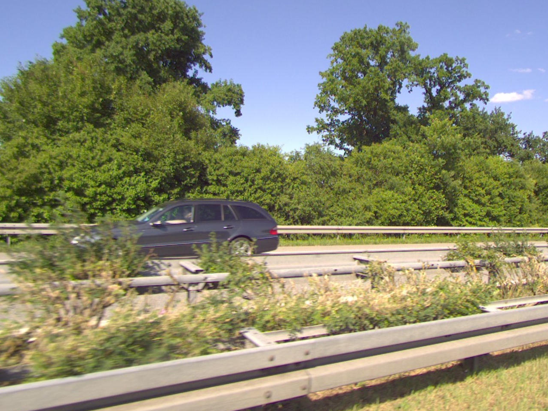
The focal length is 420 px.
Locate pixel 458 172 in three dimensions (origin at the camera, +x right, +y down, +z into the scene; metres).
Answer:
(11.43, -1.99, 25.53)

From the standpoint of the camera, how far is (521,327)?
3.21m

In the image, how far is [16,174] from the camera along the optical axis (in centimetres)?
1434

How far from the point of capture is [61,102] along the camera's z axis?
1774 cm

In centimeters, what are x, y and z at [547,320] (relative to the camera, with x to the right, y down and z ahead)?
(231, 93, 341)

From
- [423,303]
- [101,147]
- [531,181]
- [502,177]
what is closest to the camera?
[423,303]

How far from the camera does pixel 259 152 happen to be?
813 inches

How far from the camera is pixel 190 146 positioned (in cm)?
1764

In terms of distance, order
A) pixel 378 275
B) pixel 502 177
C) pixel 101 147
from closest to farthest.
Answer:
pixel 378 275 < pixel 101 147 < pixel 502 177

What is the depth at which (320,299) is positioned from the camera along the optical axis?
9.80ft

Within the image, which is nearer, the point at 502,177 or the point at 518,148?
the point at 502,177

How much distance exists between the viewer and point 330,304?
2923mm

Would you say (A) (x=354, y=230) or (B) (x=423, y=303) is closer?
(B) (x=423, y=303)

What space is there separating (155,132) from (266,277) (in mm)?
15496

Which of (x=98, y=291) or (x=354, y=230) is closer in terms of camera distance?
(x=98, y=291)

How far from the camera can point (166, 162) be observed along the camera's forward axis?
16.9m

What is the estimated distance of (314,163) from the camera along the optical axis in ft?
70.9

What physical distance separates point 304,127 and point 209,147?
1411 inches

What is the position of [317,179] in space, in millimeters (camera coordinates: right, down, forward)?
(2321, -1325, 22072)

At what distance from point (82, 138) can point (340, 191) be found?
12.1 metres

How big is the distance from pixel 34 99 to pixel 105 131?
379 cm

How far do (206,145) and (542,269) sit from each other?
58.1 feet

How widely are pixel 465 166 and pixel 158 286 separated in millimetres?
26799
